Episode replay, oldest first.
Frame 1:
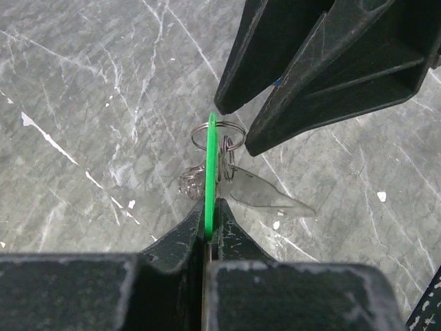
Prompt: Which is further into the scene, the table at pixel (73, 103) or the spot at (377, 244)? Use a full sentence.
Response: Depth comparison of the table at pixel (73, 103) and the spot at (377, 244): the farther is the table at pixel (73, 103).

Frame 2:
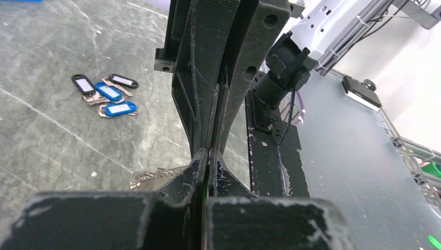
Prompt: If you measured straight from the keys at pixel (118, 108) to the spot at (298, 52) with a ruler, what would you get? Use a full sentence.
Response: A string stretched from the keys at pixel (118, 108) to the spot at (298, 52) would measure 316 millimeters.

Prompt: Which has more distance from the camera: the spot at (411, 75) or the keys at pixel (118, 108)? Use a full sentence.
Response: Of the keys at pixel (118, 108) and the spot at (411, 75), the one farther from the camera is the spot at (411, 75).

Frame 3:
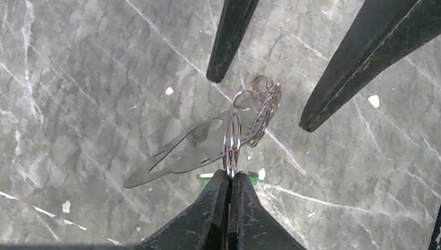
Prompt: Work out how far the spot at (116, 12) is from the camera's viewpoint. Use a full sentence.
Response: The depth at the spot at (116, 12) is 320 millimeters.

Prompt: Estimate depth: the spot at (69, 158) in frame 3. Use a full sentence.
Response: The image puts the spot at (69, 158) in frame 3 at a depth of 292 millimeters.

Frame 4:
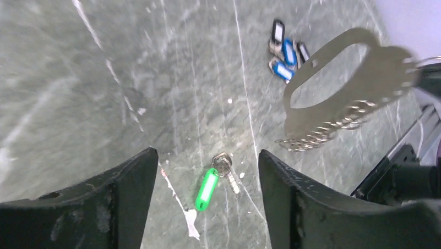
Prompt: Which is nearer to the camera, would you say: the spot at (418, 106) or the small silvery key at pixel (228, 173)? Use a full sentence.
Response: Of the two, the spot at (418, 106) and the small silvery key at pixel (228, 173), the one nearest the camera is the small silvery key at pixel (228, 173).

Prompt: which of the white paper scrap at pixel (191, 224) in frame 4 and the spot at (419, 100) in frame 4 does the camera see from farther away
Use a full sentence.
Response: For the white paper scrap at pixel (191, 224) in frame 4 versus the spot at (419, 100) in frame 4, the deeper object is the spot at (419, 100) in frame 4.

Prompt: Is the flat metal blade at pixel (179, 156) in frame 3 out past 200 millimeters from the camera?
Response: yes

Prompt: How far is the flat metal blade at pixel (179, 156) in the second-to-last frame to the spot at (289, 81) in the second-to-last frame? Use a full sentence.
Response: The flat metal blade at pixel (179, 156) in the second-to-last frame and the spot at (289, 81) in the second-to-last frame sit about 103 millimeters from each other.

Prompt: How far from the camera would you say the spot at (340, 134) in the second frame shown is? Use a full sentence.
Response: From where the picture was taken, the spot at (340, 134) in the second frame shown is about 569 millimeters away.

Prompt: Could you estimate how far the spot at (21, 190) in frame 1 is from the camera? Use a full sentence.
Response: The image puts the spot at (21, 190) in frame 1 at a depth of 307 millimeters.

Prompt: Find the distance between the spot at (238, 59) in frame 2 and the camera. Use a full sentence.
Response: The camera sees the spot at (238, 59) in frame 2 at a depth of 134 millimeters.

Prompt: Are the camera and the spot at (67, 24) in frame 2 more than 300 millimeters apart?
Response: yes

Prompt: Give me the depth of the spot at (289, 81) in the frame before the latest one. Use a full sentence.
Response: From the lens, the spot at (289, 81) in the frame before the latest one is about 302 millimeters away.

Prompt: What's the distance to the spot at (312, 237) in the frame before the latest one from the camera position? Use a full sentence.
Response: Judging by eye, the spot at (312, 237) in the frame before the latest one is 273 millimeters from the camera.

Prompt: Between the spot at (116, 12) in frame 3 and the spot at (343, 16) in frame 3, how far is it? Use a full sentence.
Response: Going straight from the spot at (343, 16) in frame 3 to the spot at (116, 12) in frame 3 covers 184 millimeters.

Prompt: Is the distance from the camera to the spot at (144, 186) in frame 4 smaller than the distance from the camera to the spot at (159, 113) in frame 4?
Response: yes

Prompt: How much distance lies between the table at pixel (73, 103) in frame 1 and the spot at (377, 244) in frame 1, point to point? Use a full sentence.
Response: In the real scene, the table at pixel (73, 103) in frame 1 and the spot at (377, 244) in frame 1 are separated by 350 millimeters, point to point.

